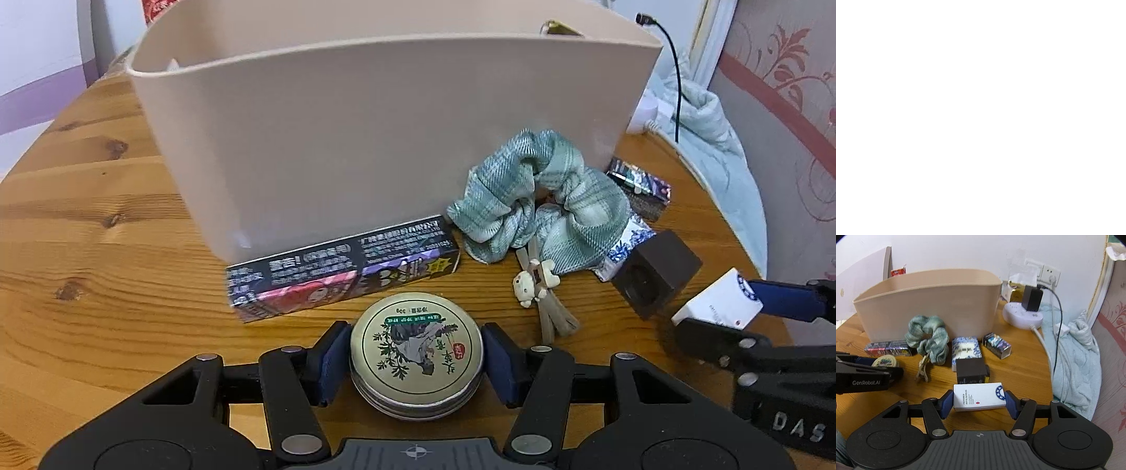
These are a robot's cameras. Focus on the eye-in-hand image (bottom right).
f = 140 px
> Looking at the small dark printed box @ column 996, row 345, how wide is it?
0.03 m
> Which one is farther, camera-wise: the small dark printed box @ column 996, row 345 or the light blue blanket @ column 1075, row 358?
the light blue blanket
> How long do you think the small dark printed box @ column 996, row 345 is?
0.06 m
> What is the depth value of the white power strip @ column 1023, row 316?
0.31 m
